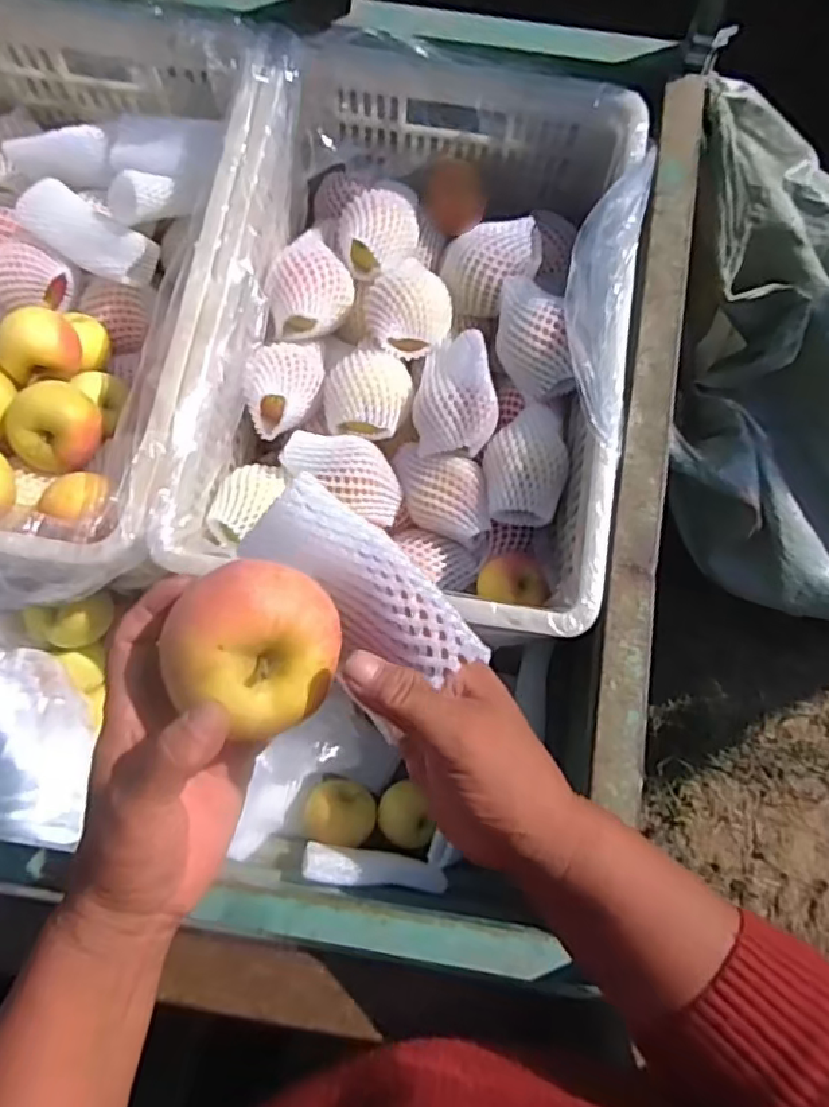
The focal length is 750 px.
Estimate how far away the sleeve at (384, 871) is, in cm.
70.6
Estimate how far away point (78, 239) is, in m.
0.726
